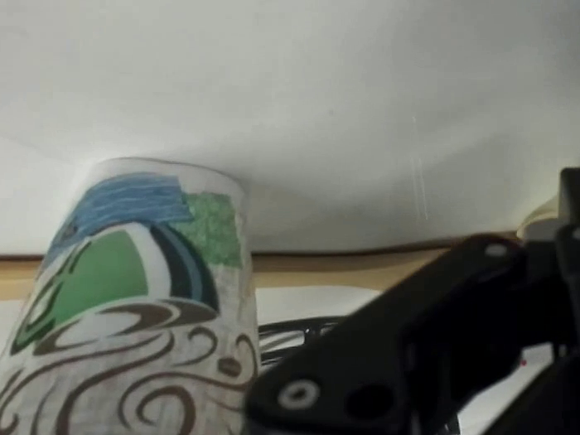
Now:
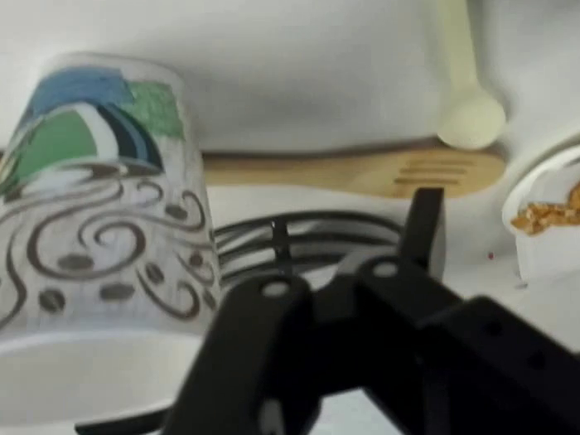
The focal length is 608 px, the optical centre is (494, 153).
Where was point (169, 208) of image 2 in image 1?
[222, 362]
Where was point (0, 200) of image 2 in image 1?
[29, 348]
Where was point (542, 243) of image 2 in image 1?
out of view
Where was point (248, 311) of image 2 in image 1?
on the gripper
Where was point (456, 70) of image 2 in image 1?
[535, 188]
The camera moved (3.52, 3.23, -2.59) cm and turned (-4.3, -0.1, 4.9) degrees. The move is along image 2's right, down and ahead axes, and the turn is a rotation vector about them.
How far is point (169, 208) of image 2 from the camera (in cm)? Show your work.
In image 1: (222, 362)
Lens distortion: small
Without the rotation = (222, 362) rotated by (4.3, 0.1, -4.9) degrees = (246, 334)
Shift in y = 334 - 208 = 126 px
Pixels from centre = 334 - 153 = 181 px
Depth = (focal length · move down - pixels from centre · move ahead) / shift = (608 · 3.23 - 181 · (-2.59)) / 126 = (1963.84 - (-468.79)) / 126 = 2432.63 / 126 = 19.3 cm
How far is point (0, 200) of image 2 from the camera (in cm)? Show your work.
In image 1: (29, 348)
Lens distortion: small
Without the rotation = (29, 348) rotated by (4.3, 0.1, -4.9) degrees = (57, 336)
Shift in y = 336 - 200 = 136 px
Pixels from centre = 336 - 153 = 183 px
Depth = (focal length · move down - pixels from centre · move ahead) / shift = (608 · 3.23 - 183 · (-2.59)) / 136 = (1963.84 - (-473.97)) / 136 = 2437.81 / 136 = 17.9 cm
